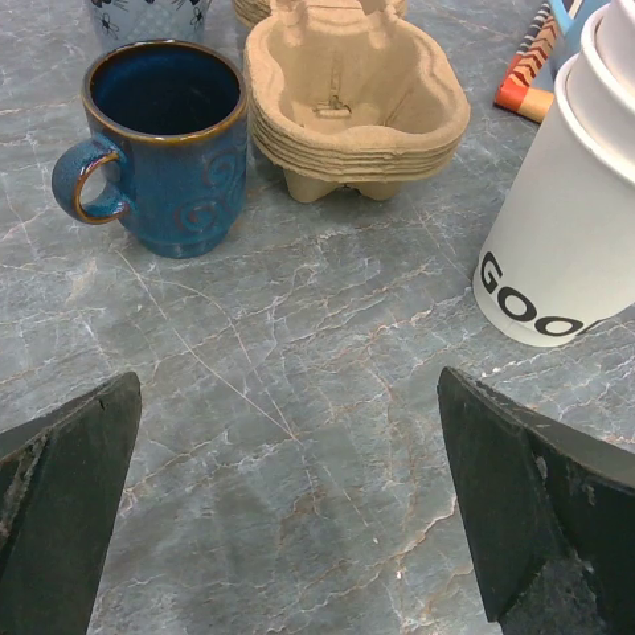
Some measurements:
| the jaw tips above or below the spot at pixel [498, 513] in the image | above |
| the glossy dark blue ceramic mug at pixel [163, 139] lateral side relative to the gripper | left |
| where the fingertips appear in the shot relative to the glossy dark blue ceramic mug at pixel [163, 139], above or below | below |
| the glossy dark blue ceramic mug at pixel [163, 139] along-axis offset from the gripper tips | 3.4 in |
